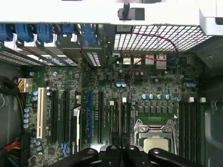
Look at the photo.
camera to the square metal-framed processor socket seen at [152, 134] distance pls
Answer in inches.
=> 9.4
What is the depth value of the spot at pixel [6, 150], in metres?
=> 0.195
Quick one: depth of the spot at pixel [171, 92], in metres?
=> 0.249
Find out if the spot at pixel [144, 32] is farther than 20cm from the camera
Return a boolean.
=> False
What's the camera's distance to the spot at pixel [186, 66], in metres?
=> 0.251
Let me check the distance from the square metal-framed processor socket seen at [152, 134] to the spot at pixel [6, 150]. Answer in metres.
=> 0.226
